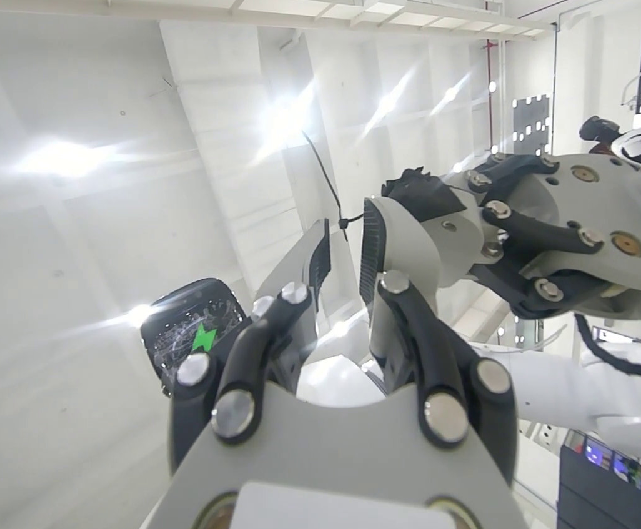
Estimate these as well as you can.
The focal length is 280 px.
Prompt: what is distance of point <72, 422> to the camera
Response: 4.79 metres

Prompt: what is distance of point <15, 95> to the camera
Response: 3.49 metres

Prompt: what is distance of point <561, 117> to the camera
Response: 5.63 metres

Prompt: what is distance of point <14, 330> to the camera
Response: 4.11 metres

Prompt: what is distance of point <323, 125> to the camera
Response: 5.76 metres

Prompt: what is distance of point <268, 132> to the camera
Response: 5.47 metres

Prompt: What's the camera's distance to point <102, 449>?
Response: 5.06 metres

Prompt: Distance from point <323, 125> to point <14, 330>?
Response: 5.82 metres

